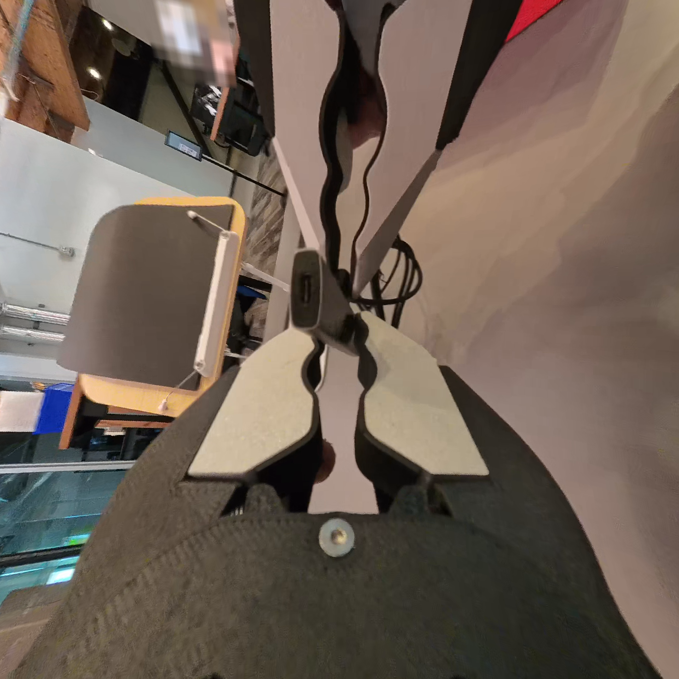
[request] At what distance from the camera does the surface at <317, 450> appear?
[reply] Close to 7.5 cm.
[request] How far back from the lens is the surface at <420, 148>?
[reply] Approximately 9.9 cm.
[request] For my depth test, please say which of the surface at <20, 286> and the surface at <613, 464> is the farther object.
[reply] It's the surface at <20, 286>.
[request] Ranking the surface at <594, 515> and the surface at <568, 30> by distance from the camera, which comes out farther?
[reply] The surface at <568, 30> is further away.
